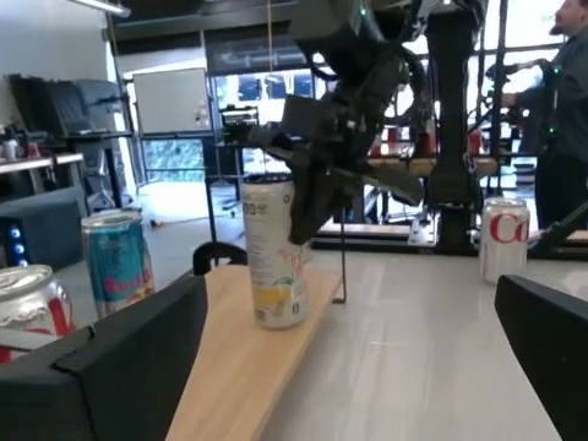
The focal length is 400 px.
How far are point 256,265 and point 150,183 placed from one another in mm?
4229

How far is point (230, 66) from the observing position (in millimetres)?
4205

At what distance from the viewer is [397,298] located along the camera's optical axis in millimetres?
569

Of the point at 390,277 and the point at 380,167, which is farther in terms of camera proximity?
the point at 390,277

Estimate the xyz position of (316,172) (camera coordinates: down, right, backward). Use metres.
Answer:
(-0.045, 0.021, -0.370)

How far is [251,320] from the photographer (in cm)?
44.6

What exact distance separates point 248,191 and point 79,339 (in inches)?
12.20

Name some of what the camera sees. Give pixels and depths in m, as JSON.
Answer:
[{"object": "shelf board", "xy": [250, 366], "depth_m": 0.365}]

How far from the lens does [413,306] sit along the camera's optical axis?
542mm

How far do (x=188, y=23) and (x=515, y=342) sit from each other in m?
4.80

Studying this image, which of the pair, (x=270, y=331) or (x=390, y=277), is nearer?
(x=270, y=331)

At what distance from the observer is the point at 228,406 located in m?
0.32

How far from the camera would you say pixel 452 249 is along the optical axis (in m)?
0.70

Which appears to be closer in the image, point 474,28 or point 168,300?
point 168,300

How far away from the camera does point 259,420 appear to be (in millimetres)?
300

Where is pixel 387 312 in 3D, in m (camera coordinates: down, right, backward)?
(0.126, 0.128, -0.533)

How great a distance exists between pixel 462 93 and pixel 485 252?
0.813ft

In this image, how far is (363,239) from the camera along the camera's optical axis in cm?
78.3
